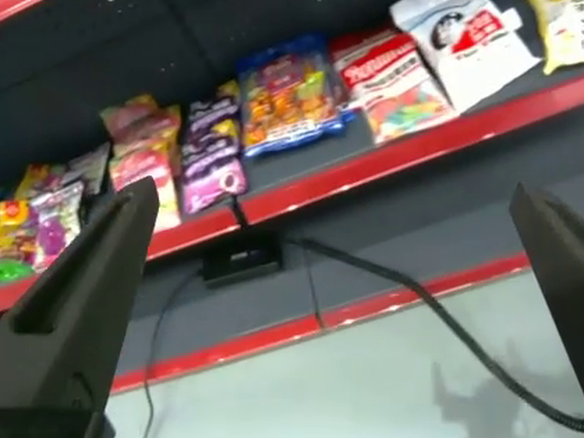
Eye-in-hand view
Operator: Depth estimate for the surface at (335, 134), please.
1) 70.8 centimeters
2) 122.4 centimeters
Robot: 1
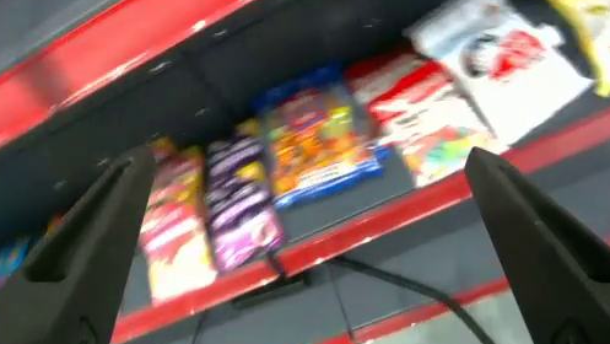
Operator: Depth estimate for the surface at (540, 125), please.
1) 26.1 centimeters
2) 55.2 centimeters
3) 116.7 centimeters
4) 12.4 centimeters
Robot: 2
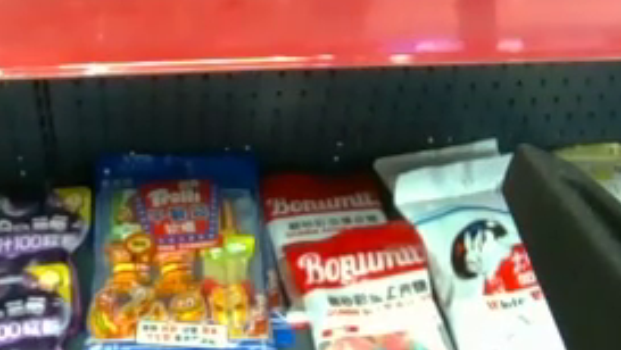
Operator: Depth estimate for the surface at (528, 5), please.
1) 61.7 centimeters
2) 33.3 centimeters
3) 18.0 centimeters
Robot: 2
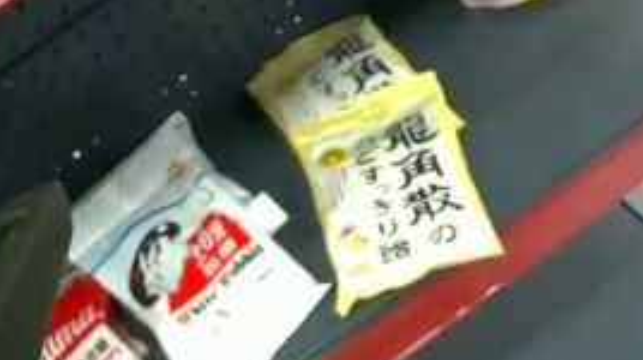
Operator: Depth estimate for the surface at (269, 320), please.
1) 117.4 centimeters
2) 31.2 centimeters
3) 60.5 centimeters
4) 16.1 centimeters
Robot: 3
